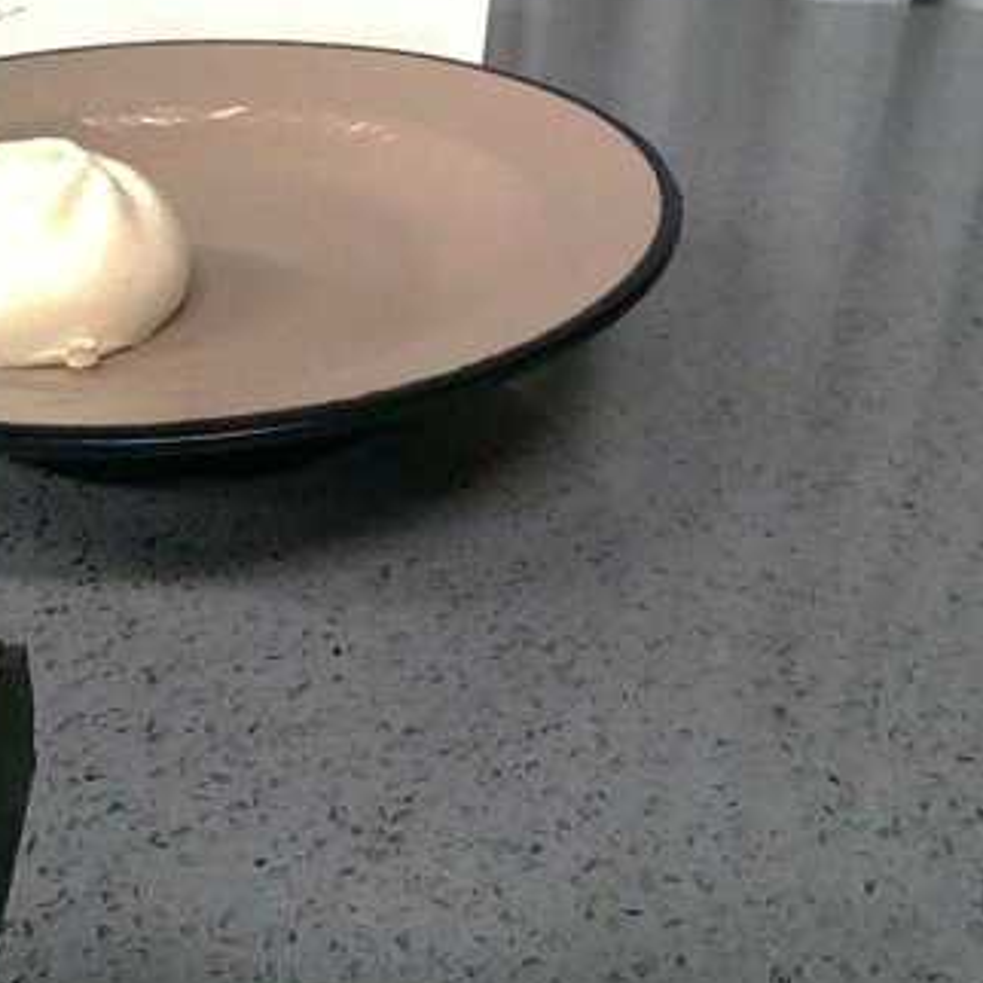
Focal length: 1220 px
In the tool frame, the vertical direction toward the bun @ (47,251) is down.
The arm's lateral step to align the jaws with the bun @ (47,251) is 76 mm left.
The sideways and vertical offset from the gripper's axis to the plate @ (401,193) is 9 mm left and 42 mm down.
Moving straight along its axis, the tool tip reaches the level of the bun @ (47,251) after 139 mm.
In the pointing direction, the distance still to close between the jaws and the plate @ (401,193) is 227 mm.
